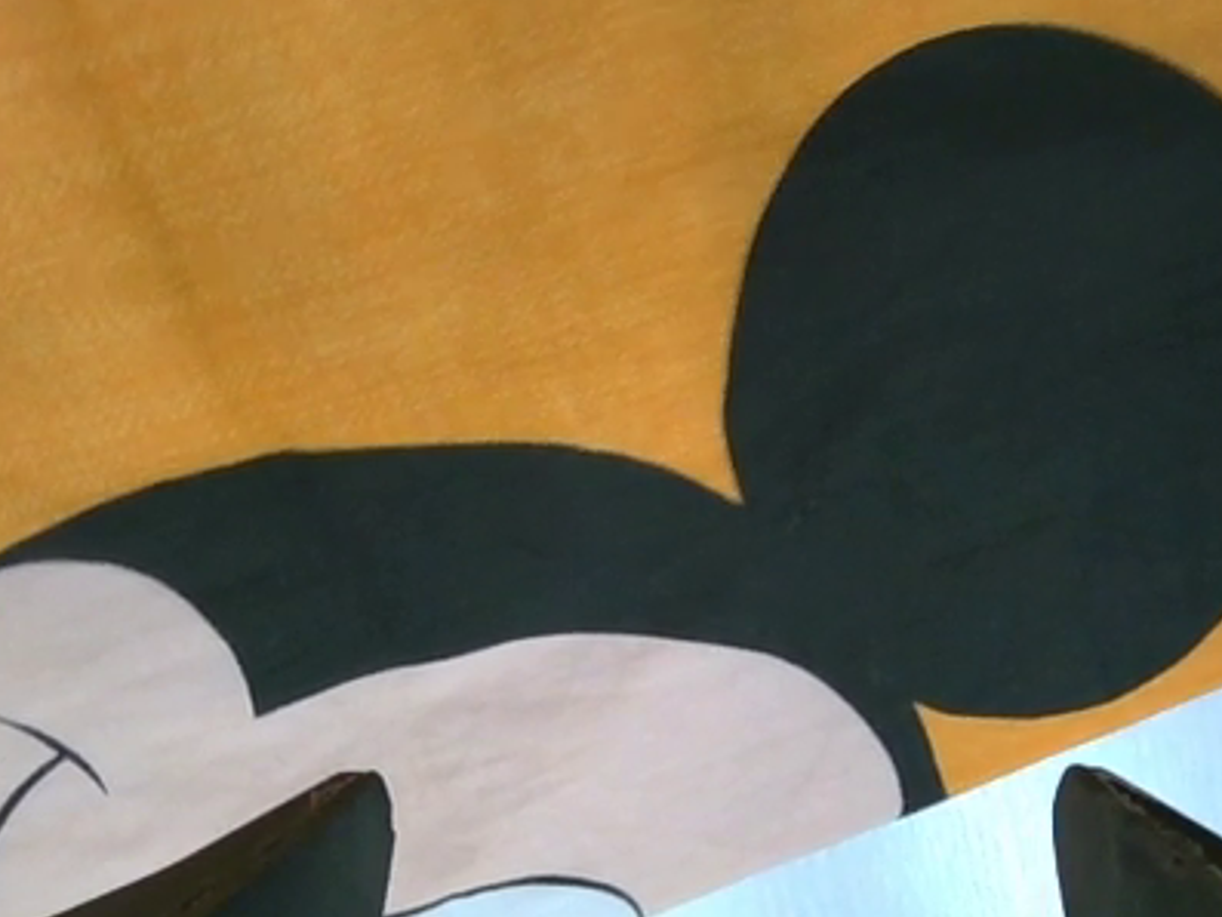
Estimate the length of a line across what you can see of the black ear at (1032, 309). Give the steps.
Real span ≈ 14.8 cm
Edges: (959, 712), (1083, 34)
Span in the image = sqrt((1083 - 959)^2 + (712 - 34)^2) = 689 px
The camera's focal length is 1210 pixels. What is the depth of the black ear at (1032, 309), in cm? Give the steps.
Depth = focal length * real span / span in the image = 1210 * 14.8 / 689 = 26.0 cm
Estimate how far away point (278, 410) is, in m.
0.214
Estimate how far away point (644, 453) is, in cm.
23.7
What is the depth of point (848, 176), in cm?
22.1
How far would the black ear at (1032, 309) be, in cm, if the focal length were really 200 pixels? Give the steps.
Depth = focal length * real span / span in the image = 200 * 14.8 / 689 = 4.3 cm
